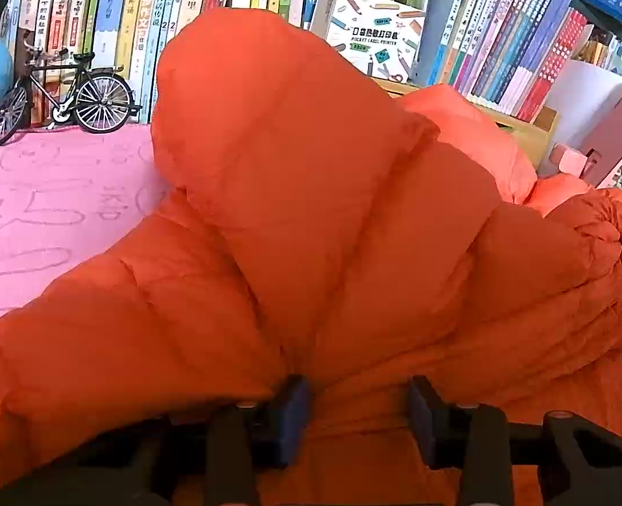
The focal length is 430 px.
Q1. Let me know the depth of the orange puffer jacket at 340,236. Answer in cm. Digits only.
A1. 13.6

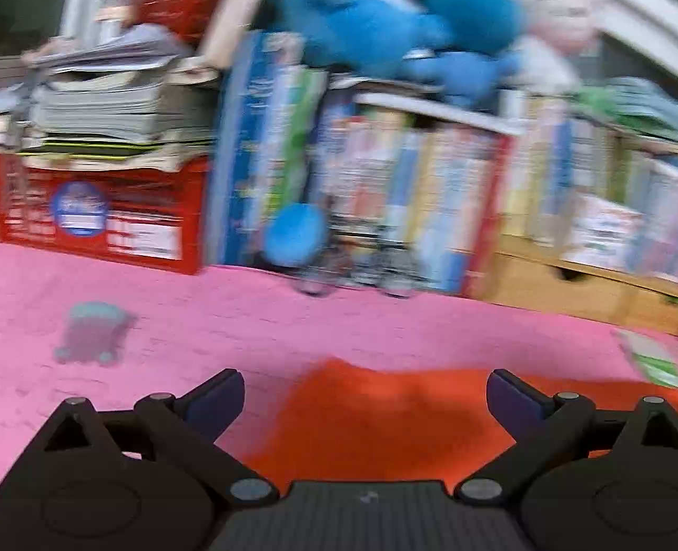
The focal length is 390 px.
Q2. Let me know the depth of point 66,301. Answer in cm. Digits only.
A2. 34.7

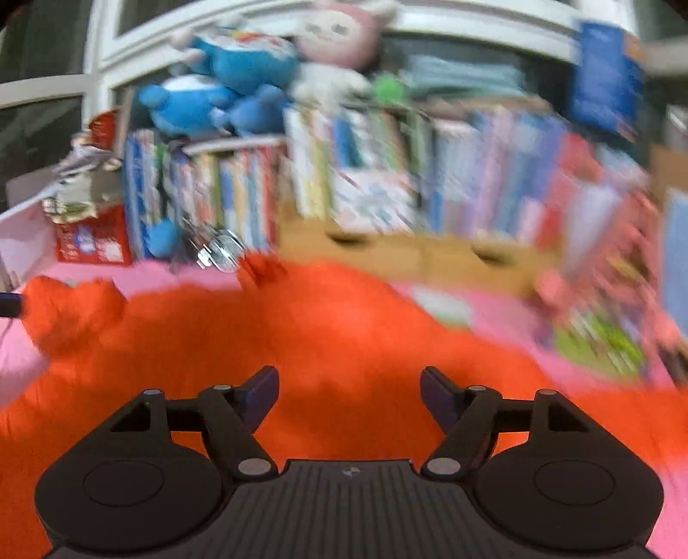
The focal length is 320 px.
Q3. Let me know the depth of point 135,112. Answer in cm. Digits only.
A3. 42.3

